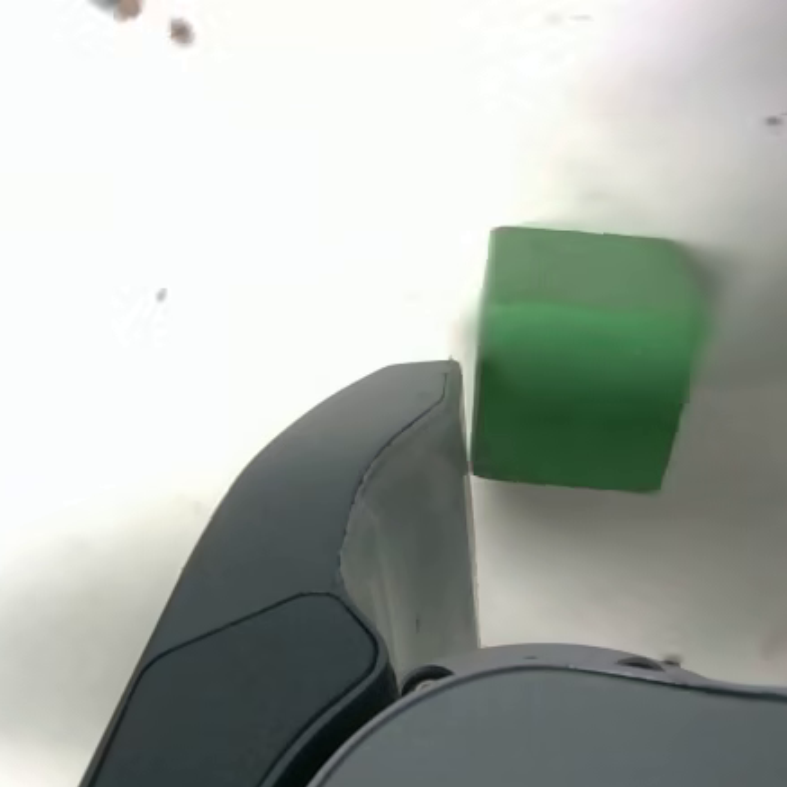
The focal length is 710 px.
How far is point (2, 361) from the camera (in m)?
0.189
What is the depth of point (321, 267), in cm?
16.6
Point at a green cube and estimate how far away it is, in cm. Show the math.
Pixel: (587, 370)
Edge pixels: (478, 350), (693, 370)
Size in pixels = √((693 − 478)² + (370 − 350)²) = 216 px
Physical size ≈ 3.8 cm
Depth = focal length × physical size / size in pixels = 710 × 3.8 / 216 = 12.5 cm
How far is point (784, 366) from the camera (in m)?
0.169
